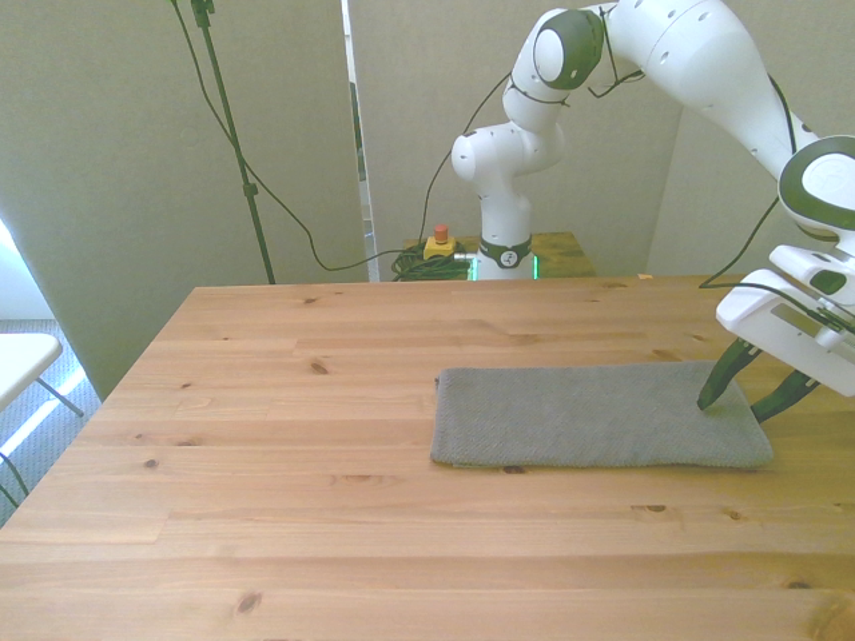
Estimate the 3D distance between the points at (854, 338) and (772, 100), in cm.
30.9
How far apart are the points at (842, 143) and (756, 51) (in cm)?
16.9
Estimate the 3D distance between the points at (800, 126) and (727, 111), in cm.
8.7
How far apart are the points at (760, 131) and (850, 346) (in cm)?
29.0
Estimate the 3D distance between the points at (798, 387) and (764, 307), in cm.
12.9
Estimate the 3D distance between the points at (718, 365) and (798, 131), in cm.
31.2
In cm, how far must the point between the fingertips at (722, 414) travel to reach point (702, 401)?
4.4
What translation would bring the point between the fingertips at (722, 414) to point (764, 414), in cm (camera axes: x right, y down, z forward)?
4.5, -0.2, -1.2
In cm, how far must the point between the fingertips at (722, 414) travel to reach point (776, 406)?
5.8
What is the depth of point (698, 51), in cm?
60.7
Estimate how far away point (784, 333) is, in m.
0.559
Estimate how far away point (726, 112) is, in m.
0.659
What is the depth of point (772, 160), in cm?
66.2
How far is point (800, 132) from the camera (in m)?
0.641
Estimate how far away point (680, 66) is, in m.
0.624
